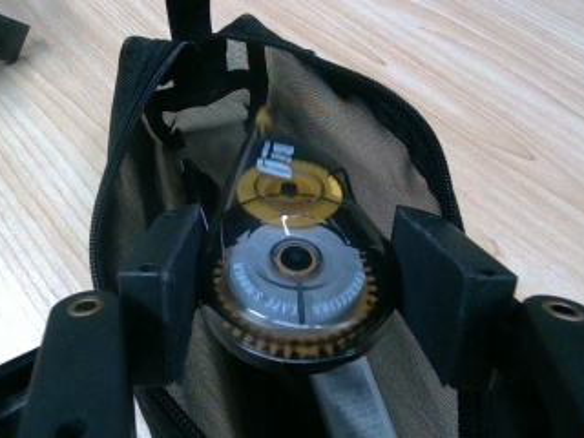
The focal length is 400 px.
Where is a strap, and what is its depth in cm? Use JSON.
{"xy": [188, 31], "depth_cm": 16.7}
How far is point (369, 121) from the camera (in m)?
0.12
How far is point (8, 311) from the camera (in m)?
0.16
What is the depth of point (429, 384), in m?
0.15
